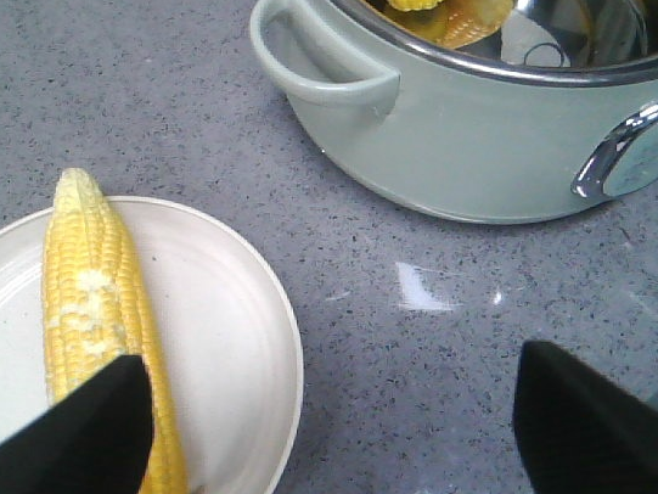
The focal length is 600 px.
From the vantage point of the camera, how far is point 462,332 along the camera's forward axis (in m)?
0.330

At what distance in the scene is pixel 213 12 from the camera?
0.428m

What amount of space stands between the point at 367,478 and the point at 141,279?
5.84 inches

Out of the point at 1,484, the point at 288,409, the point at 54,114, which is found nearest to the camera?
the point at 1,484

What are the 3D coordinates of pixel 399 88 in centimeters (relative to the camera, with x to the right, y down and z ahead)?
(3.0, -6.8, 25.7)

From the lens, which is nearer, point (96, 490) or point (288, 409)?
point (96, 490)

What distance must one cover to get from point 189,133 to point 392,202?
0.137 meters

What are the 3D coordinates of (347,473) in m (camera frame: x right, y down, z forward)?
(0.009, 0.111, 0.298)

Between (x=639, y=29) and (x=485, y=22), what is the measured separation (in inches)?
3.41

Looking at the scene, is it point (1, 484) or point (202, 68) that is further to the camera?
point (202, 68)

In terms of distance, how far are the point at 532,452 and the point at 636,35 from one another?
0.321m

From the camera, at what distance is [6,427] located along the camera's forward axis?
11.66 inches

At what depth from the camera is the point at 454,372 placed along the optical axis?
0.320 meters

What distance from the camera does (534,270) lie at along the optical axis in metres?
0.345

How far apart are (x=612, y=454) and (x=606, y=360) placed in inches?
10.54

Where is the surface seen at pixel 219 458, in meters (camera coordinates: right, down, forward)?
(-0.053, 0.102, 0.294)

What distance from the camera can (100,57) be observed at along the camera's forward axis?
0.409 metres

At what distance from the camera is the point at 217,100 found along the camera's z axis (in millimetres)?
395

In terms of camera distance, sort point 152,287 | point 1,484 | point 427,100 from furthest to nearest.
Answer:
point 152,287
point 427,100
point 1,484

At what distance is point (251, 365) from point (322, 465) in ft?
0.198

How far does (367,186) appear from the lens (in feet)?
1.090

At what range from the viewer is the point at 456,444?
0.305 metres

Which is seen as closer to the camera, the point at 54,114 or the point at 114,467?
the point at 114,467
